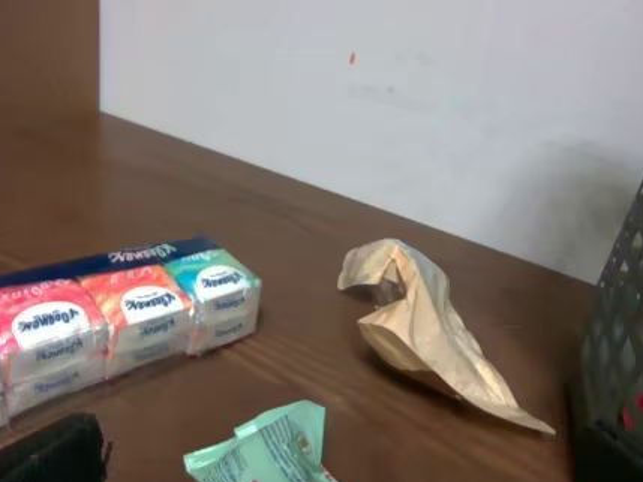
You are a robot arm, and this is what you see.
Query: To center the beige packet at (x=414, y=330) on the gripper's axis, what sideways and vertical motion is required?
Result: To line the gripper up with the beige packet at (x=414, y=330) in its own frame, it should move 53 millimeters right and 117 millimeters down.
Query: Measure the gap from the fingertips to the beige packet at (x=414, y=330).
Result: Measured from the fingertips, the beige packet at (x=414, y=330) is 254 millimeters away.
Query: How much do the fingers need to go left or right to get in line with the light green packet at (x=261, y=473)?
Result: The off-center distance of the light green packet at (x=261, y=473) from the gripper centerline is 37 millimeters left.
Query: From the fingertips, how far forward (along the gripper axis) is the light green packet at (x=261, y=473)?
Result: Moving straight along its axis, the tool tip reaches the level of the light green packet at (x=261, y=473) after 97 millimeters.
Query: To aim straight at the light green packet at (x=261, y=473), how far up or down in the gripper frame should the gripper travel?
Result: The up/down offset of the light green packet at (x=261, y=473) from the tool axis, in the gripper's own frame, is 120 millimeters down.
